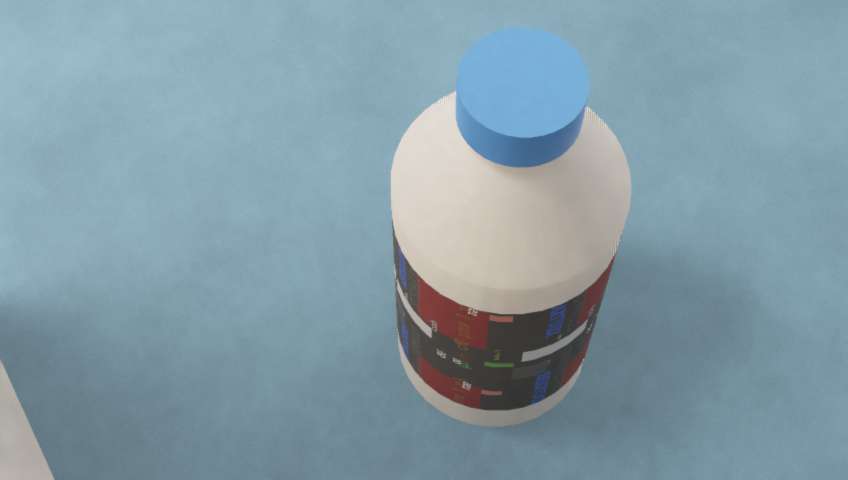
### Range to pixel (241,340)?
41.2 centimetres

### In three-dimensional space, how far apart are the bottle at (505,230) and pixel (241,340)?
14.3 centimetres

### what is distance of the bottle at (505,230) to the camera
29.9 centimetres

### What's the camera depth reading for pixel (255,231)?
43.1 centimetres

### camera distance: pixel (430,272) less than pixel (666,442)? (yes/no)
yes

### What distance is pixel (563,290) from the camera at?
31.4 centimetres

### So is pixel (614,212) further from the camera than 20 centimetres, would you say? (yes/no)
yes

